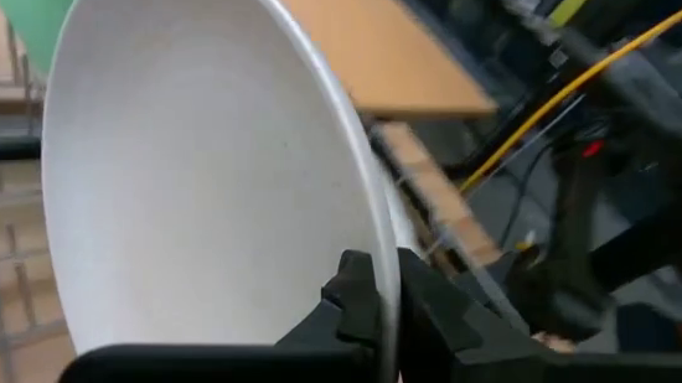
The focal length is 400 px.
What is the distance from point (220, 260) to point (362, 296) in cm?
10.1

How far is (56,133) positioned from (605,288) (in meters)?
0.55

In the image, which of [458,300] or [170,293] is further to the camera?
[170,293]

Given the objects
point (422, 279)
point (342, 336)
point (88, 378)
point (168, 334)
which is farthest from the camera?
point (168, 334)

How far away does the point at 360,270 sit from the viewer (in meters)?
0.09

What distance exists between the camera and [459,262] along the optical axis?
0.64m

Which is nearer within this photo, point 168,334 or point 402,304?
point 402,304

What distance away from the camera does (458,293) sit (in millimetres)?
78

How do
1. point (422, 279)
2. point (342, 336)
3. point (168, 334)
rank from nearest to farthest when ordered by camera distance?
1. point (342, 336)
2. point (422, 279)
3. point (168, 334)

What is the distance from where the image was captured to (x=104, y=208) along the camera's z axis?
177 millimetres

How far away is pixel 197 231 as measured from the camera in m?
0.17

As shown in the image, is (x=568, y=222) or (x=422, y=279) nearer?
(x=422, y=279)

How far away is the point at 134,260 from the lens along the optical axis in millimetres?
177

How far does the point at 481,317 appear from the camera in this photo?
0.07 meters

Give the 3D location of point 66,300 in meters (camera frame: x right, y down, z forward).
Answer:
(-0.125, 0.050, 0.177)

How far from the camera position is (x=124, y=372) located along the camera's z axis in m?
0.04

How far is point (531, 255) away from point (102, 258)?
539 mm

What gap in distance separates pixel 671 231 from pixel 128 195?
47.0 centimetres

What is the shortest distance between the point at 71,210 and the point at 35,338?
227mm

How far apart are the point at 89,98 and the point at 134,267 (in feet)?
0.24

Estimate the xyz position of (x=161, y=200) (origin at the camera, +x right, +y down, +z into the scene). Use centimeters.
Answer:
(-7.7, 0.4, 17.0)

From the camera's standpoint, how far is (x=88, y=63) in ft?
0.52

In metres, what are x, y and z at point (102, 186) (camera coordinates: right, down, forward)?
(-0.106, -0.002, 0.176)
